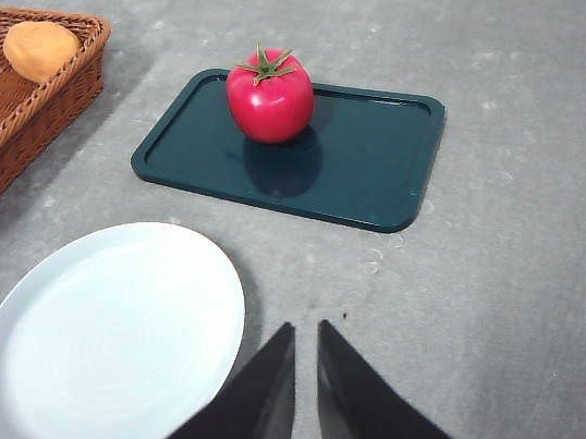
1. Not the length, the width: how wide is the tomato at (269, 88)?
About 7.3 centimeters across.
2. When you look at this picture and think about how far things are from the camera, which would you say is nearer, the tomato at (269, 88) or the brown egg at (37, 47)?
The tomato is the nearer one.
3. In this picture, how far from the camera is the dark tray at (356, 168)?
Around 42.5 centimeters.
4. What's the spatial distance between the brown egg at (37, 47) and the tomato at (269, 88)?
Around 25.2 centimeters, point to point.
